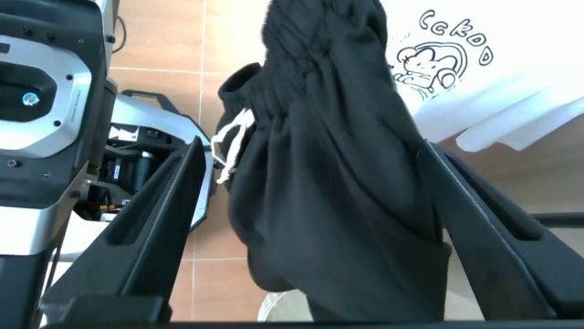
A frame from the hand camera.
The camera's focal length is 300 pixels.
Operator: Please give distance of the surface at (70, 146) from the surface at (151, 130). Reply in plain English.
Robot: It's about 737 millimetres.
Operator: How far does the camera sit from the surface at (569, 190)? Reply in plain English.
Robot: 591 millimetres from the camera.
Operator: quick check: the surface at (24, 223) or the surface at (70, 146) closer to cam? Reply in plain English.
Robot: I'd say the surface at (24, 223).
Operator: Would you say the surface at (227, 271) sits under 550 millimetres away from the camera? Reply YES or NO.
Robot: NO
Operator: Distance from camera to the surface at (14, 184): does it exceed 640 millimetres? Reply YES or NO.
Robot: NO
Operator: Looking at this photo, what's the depth of the surface at (151, 130)? Reply in plain English.
Robot: Estimated at 1066 millimetres.
